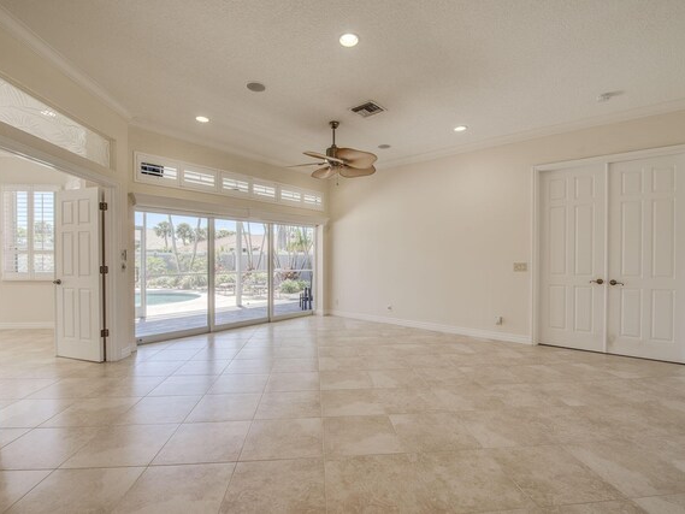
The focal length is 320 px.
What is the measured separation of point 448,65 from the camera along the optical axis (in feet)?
10.4

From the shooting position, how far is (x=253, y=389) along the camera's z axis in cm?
324

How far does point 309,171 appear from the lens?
22.2 feet

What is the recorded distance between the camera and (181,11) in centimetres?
246

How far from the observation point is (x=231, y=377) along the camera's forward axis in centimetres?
355

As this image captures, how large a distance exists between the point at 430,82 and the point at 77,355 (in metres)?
5.50

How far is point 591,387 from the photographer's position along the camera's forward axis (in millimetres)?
3324

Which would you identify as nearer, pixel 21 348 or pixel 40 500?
pixel 40 500

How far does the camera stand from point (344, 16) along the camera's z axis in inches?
98.7

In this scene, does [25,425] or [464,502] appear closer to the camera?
[464,502]

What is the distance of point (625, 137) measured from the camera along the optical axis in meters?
4.25

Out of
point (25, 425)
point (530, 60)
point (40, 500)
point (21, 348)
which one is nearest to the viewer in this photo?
point (40, 500)

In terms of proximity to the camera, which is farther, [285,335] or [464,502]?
[285,335]

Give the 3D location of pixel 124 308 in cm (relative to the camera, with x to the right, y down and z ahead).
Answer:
(-293, 70, 429)

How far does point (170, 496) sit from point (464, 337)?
4593 mm

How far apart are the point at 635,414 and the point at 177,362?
474 centimetres

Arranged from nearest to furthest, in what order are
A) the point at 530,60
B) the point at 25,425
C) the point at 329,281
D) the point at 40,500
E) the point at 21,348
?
the point at 40,500, the point at 25,425, the point at 530,60, the point at 21,348, the point at 329,281

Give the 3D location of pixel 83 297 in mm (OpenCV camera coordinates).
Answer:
(-3368, 532, 4147)

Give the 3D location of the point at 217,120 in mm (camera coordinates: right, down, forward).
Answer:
(-1737, -1886, 4436)

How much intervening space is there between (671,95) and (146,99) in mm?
6161

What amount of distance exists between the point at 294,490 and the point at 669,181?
5381mm

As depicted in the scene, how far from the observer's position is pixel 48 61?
9.88 ft

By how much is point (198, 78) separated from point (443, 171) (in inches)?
160
